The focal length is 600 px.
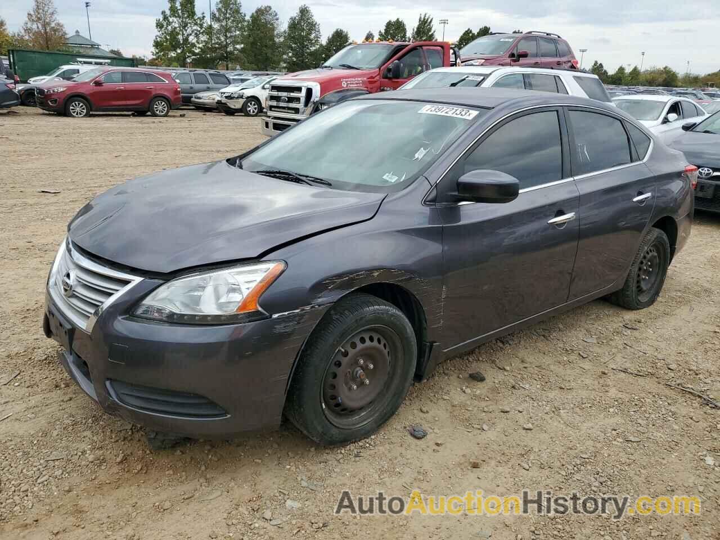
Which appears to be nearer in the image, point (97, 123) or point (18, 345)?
point (18, 345)

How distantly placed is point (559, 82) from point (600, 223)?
21.8 feet

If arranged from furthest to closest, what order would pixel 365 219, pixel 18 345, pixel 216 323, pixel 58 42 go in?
1. pixel 58 42
2. pixel 18 345
3. pixel 365 219
4. pixel 216 323

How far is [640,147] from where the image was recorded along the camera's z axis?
4.54m

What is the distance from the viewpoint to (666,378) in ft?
12.6

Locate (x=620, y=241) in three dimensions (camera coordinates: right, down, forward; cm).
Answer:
(183, -20, 424)

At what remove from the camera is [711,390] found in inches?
147

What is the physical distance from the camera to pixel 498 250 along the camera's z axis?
3.33 m

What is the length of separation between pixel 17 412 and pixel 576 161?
3.55 meters

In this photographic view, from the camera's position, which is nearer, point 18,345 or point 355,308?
point 355,308

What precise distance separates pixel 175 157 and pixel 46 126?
6040mm

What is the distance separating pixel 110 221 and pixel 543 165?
8.15 feet

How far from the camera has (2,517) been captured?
240cm

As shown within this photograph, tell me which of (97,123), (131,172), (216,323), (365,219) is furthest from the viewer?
(97,123)

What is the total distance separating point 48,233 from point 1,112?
15607 millimetres

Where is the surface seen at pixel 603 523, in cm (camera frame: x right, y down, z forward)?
(104, 108, 258)

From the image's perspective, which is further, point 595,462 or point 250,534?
point 595,462

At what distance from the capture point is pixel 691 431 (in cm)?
328

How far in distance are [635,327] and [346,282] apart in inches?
115

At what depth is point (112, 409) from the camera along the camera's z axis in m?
2.52

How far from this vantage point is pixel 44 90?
17.4m

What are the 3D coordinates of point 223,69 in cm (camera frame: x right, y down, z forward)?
(-1449, -2131, 6425)

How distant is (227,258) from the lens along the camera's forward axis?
8.13 feet
